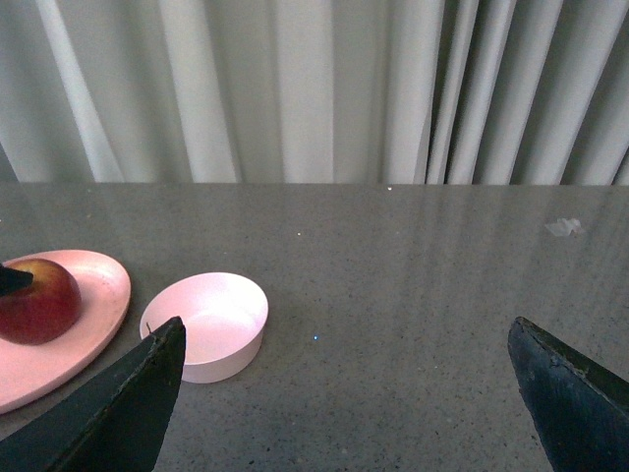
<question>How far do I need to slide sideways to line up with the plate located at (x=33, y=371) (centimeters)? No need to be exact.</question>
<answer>Left: 27cm.</answer>
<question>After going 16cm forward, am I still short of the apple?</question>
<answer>Yep.</answer>
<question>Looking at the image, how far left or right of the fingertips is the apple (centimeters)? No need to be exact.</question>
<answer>Left: 27cm.</answer>
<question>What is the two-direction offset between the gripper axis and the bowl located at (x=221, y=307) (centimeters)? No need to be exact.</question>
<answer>Left: 11cm, then down: 21cm.</answer>
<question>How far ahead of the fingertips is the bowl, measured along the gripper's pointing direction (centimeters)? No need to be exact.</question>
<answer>Around 26cm.</answer>
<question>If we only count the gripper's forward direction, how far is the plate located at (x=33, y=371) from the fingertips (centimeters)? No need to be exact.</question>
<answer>Around 18cm.</answer>
